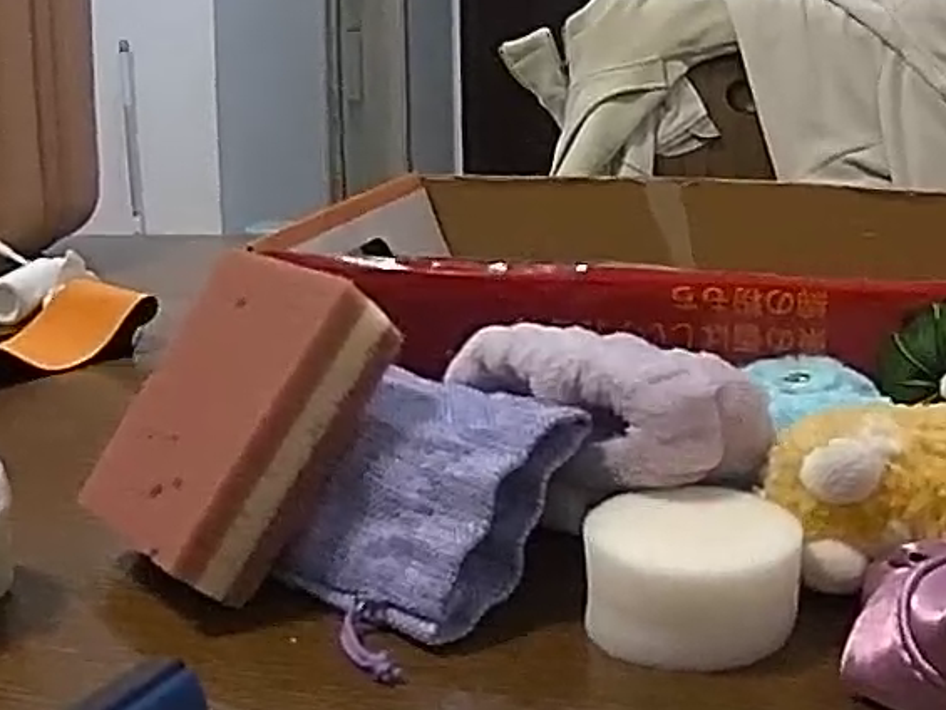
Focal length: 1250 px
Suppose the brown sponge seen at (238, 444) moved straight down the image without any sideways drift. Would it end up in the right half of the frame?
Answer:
no
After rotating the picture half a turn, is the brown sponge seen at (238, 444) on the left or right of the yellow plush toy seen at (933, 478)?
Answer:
right
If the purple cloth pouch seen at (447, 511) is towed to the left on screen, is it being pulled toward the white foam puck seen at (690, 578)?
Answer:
no
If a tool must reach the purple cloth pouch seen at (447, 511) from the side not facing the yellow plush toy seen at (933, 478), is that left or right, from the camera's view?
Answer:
left
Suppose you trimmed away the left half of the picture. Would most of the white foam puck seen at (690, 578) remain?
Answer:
yes
